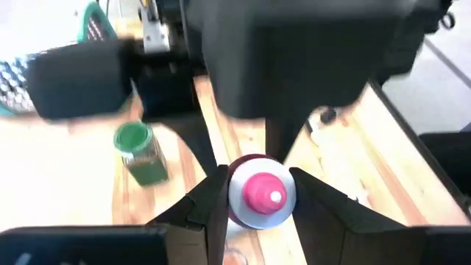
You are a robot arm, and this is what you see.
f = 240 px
- Along the viewing direction, how far away is the green jar near 136,144?
(1) 40.7cm (2) 18.2cm (3) 12.1cm (4) 27.2cm
- 4
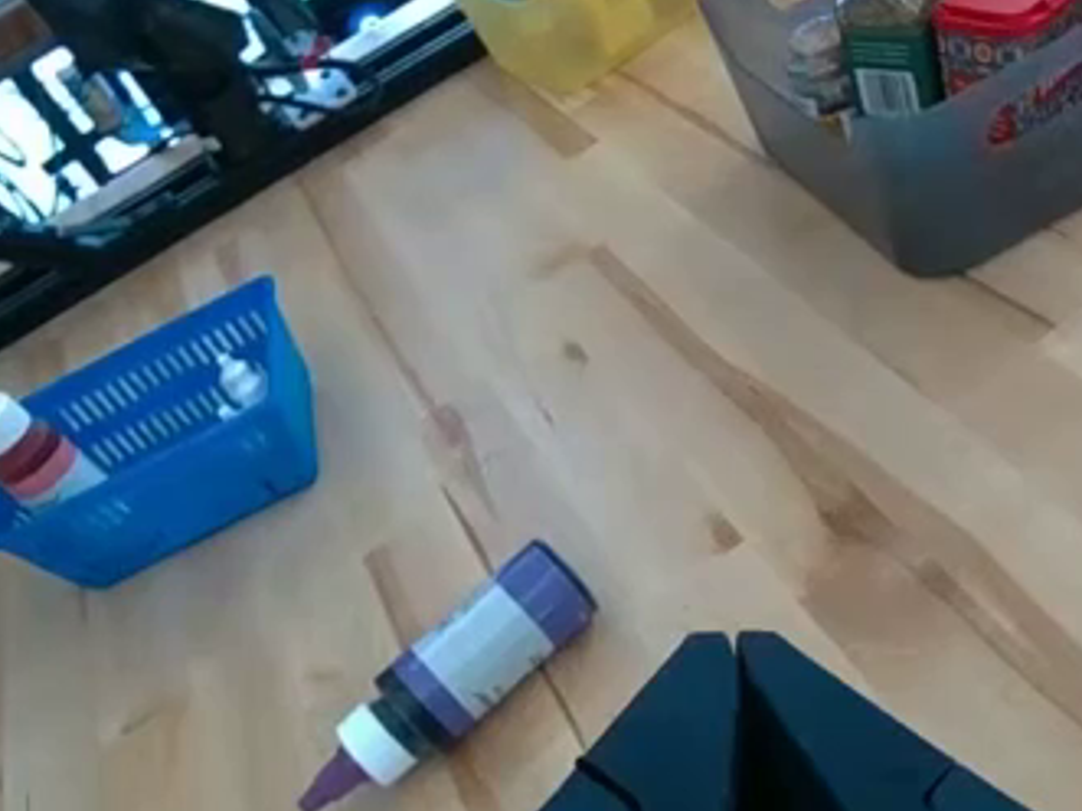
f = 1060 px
- Along the viewing direction, how far away is the purple-capped bottle near 521,616?
(1) 36.1cm (2) 17.1cm (3) 24.9cm
- 1
